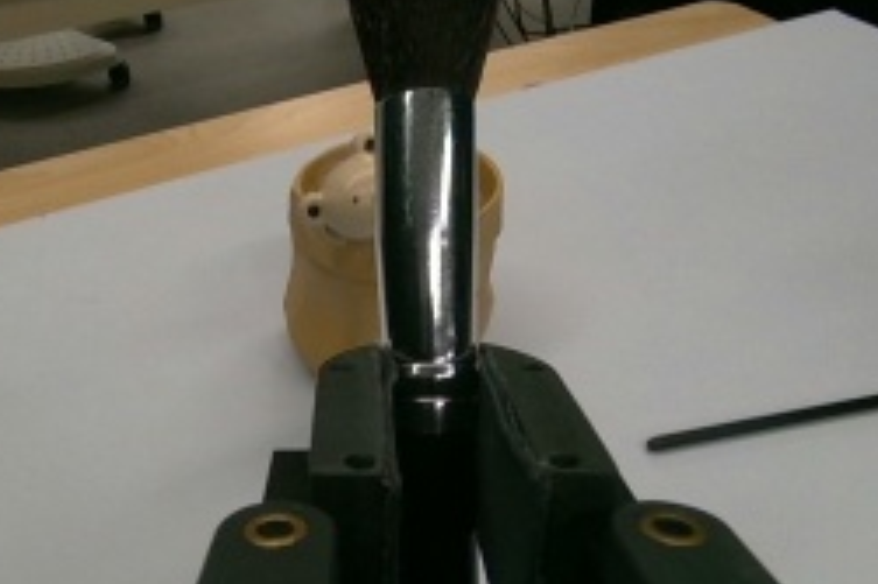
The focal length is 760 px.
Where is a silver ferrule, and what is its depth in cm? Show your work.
Location: (421, 117)
Endpoints: (424, 88), (433, 428)
Size in pixels = sqrt((433 - 424)**2 + (428 - 88)**2) = 340 px
True size ~ 3.9 cm
Depth = focal length * true size / size in pixels = 760 * 3.9 / 340 = 8.7 cm
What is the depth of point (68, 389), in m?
0.31
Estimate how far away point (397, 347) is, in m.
0.09
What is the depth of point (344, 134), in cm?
49.3
